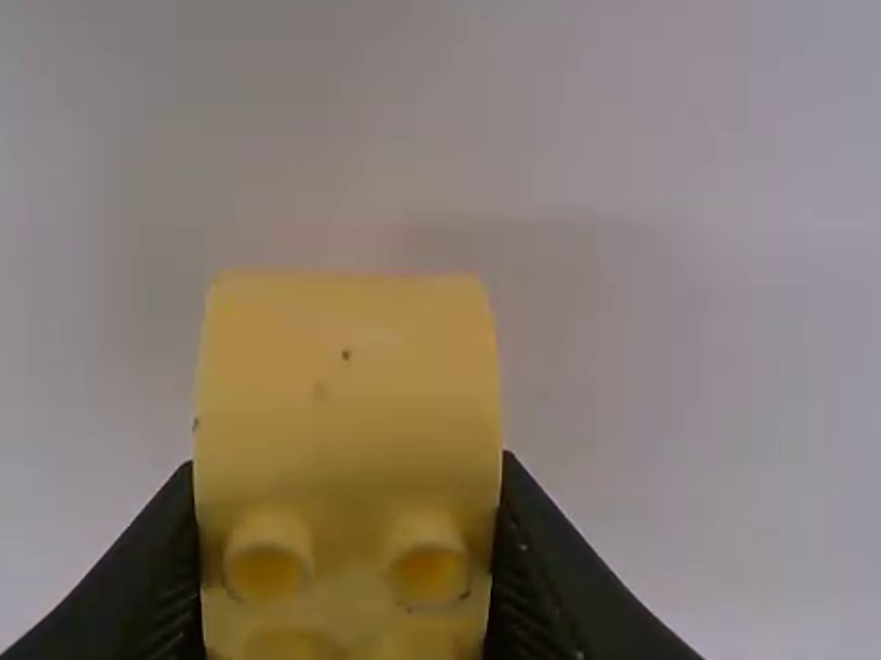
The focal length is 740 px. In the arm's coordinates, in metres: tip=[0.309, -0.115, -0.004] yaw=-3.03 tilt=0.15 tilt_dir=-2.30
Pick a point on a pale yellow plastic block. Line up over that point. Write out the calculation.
Pale yellow plastic block: at (349, 440)
Where the gripper would land: (346, 498)
Offset right in the picture ≈ -0.001 m
Offset up in the picture ≈ 0.018 m
Picture right, in the arm's axes = (cos(yaw), sin(yaw)) = (cos(-3.03), sin(-3.03)) = (-0.994, -0.111)
Picture up, in the arm's axes = (-sin(yaw), cos(yaw)) = (0.111, -0.994)
Move = offset right * picture right + offset up * picture up = -0.001 * (-0.994, -0.111) + 0.018 * (0.111, -0.994) = (0.003, -0.018) m
Target = tip + move = (0.309, -0.115) + (0.003, -0.018) = (0.312, -0.133) m
Distance to move = sqrt(0.003^2 + (-0.018)^2) = 0.018 m
Lined up before the move (within 0.02 m)? 0.018 < 0.02, so yes
